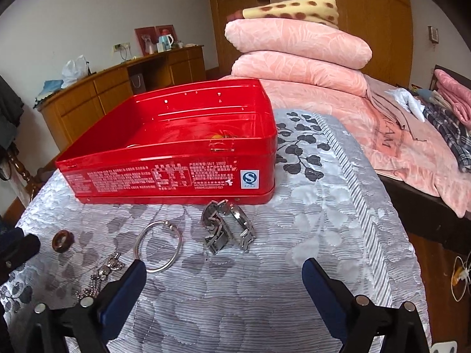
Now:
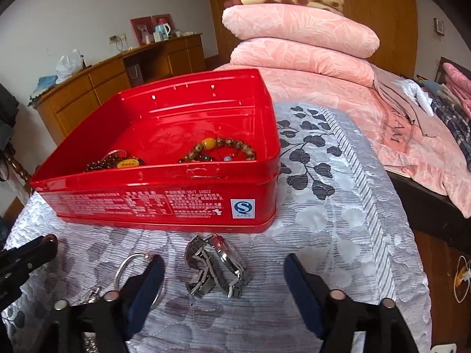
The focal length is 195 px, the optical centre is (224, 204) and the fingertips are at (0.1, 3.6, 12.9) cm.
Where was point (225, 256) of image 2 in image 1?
[237, 214]
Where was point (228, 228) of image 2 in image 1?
[236, 199]
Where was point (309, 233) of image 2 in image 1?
[303, 205]
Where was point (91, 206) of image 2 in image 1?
[117, 181]
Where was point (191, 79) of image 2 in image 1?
[200, 86]
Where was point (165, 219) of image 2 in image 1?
[184, 191]
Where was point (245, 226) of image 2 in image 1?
[250, 196]
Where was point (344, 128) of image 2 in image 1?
[333, 130]
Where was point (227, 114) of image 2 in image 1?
[231, 119]
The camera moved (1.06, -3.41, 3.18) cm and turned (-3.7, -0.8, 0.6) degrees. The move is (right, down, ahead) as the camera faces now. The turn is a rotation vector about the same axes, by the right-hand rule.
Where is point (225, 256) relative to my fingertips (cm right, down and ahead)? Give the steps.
Match in image 1: (237, 214)
Lens distortion: small
With the camera's turn undone = (237, 214) rotated by (3.7, 0.8, -0.6) degrees = (240, 201)
Disparity in y = 201 − 256 = -55 px
Pixels from centre = 201 − 204 = -3 px
Depth = (focal length × move down − pixels from centre × move ahead) / disparity = (195 × (-3.41) − (-3) × 3.18) / (-55) = (-664.95 − (-9.54)) / (-55) = -655.41 / (-55) = 11.9 cm
Right of the camera = (x − centre x) × depth / focal length = (225 − 224) × 11.9 / 195 = 0.1 cm
Down from the camera = (y − centre y) × depth / focal length = (256 − 204) × 11.9 / 195 = 3.2 cm
From the fingertips = (right, down, depth) − fingertips = (0.1, 3.2, 11.9) − (0.1, 3.6, 12.9) = (0.0, -0.4, -1.0) cm
Is that point where the fingertips would close? yes
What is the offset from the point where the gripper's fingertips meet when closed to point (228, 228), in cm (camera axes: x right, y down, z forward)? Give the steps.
Match in image 1: (236, 199)
Lens distortion: small
With the camera's turn undone = (236, 199) rotated by (3.7, 0.8, -0.6) degrees = (239, 186)
Disparity in y = 186 − 228 = -42 px
Pixels from centre = 186 − 204 = -18 px
Depth = (focal length × move down − pixels from centre × move ahead) / disparity = (195 × (-3.41) − (-18) × 3.18) / (-42) = (-664.95 − (-57.24)) / (-42) = -607.71 / (-42) = 14.5 cm
Right of the camera = (x − centre x) × depth / focal length = (228 − 224) × 14.5 / 195 = 0.3 cm
Down from the camera = (y − centre y) × depth / focal length = (228 − 204) × 14.5 / 195 = 1.8 cm
From the fingertips = (right, down, depth) − fingertips = (0.3, 1.8, 14.5) − (0.1, 3.6, 12.9) = (0.2, -1.8, 1.6) cm
Is that point where the fingertips would close? no
